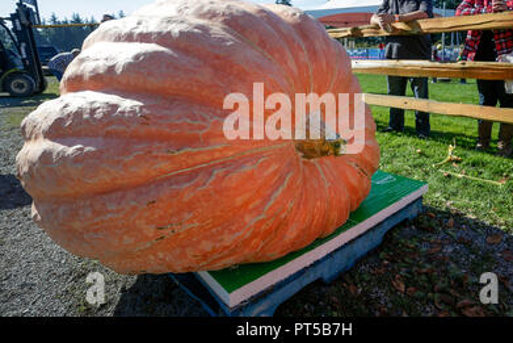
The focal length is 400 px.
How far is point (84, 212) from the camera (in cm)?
154.3
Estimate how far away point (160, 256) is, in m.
1.59
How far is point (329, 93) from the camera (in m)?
1.94
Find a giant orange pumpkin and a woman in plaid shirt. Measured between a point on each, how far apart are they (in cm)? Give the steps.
Giant orange pumpkin: at (177, 146), depth ≈ 151.8 cm
Woman in plaid shirt: at (495, 41), depth ≈ 326.8 cm
Offset across the image ≈ 225.3 cm
Depth offset = 326.8 - 151.8 = 175.0 cm
Distance = √(offset across the image² + depth offset²) = √(225.3² + 175.0²) = 285.3 cm
